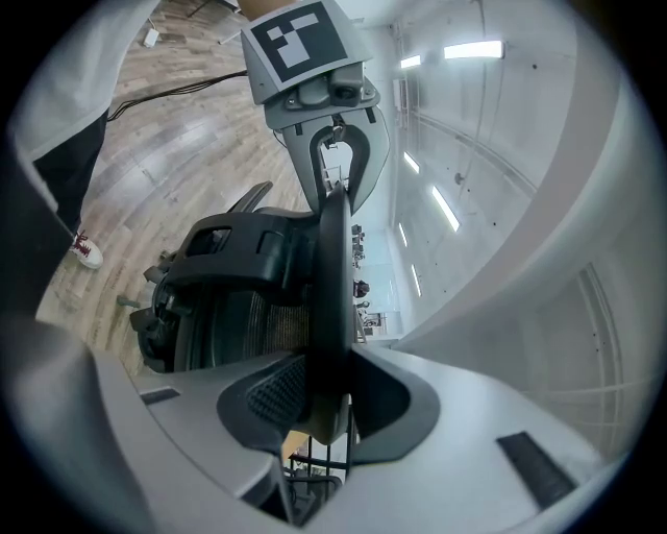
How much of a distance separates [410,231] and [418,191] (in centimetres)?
150.2

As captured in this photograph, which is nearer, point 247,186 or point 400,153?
point 247,186

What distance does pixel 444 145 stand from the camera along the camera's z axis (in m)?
2.76

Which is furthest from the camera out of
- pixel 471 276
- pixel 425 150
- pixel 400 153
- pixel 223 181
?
pixel 400 153

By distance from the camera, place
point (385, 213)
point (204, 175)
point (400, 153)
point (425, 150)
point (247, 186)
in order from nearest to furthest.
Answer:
point (204, 175)
point (247, 186)
point (425, 150)
point (400, 153)
point (385, 213)

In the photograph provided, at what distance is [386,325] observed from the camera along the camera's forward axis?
499.4 cm

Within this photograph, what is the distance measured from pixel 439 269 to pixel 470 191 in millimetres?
2608

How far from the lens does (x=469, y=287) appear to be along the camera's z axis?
1.23m

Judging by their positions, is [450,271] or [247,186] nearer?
[247,186]

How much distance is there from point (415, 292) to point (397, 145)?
16.509 ft

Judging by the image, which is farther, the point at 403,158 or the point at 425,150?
the point at 403,158

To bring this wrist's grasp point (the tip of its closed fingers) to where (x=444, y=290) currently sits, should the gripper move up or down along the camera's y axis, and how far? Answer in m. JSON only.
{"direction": "down", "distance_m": 0.746}

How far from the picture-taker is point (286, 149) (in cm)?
238.4

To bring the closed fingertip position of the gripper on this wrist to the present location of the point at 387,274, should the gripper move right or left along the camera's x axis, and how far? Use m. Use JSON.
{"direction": "right", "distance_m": 1.945}

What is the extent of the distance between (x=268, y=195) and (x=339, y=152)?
420.8cm

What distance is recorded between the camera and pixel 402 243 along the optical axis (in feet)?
18.07

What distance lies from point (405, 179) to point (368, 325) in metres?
5.47

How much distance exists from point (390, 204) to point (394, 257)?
200.1cm

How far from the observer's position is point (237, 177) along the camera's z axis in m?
1.30

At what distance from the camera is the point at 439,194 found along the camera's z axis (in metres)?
2.51

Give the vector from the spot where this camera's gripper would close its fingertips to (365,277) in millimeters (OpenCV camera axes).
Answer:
(1169, 437, 5341)

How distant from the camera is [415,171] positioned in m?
3.44

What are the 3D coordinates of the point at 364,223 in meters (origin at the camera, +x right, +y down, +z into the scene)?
(1.233, -1.569, 5.891)

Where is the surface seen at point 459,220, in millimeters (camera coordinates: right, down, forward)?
(2062, -709, 2090)

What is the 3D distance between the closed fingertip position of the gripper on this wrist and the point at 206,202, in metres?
1.42

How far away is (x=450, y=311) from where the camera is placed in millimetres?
1611

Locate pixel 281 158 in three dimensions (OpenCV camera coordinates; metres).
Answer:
(-0.843, -1.773, 2.253)
